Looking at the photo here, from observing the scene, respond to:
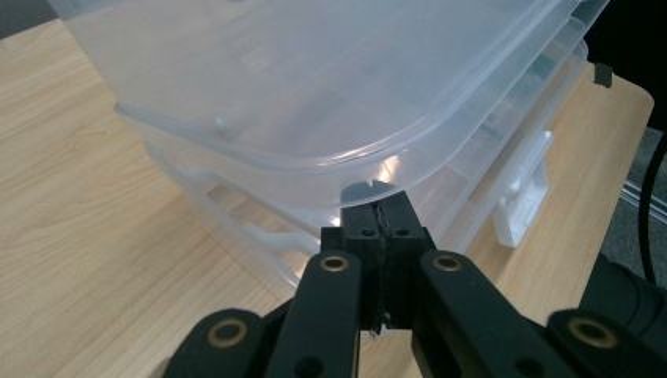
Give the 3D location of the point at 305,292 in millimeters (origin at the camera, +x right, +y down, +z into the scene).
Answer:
(-5, 20, 65)

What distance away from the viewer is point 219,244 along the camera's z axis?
269 millimetres

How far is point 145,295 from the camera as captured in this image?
24.4 centimetres

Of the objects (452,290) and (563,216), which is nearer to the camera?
(452,290)

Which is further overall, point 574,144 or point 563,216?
point 574,144

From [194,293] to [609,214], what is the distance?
0.370 m

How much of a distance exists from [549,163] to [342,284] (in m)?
0.356

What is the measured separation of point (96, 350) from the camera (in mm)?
223

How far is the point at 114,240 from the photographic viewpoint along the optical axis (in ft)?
0.864

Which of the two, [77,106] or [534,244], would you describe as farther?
[77,106]

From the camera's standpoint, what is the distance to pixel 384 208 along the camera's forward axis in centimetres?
9.6

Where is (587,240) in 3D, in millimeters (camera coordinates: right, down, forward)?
(225, 45, 301)

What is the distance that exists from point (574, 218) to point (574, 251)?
0.034 meters

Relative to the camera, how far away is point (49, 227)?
0.263 metres

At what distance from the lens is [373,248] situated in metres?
0.082

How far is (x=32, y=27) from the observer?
1.254ft

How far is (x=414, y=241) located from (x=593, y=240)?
308 millimetres
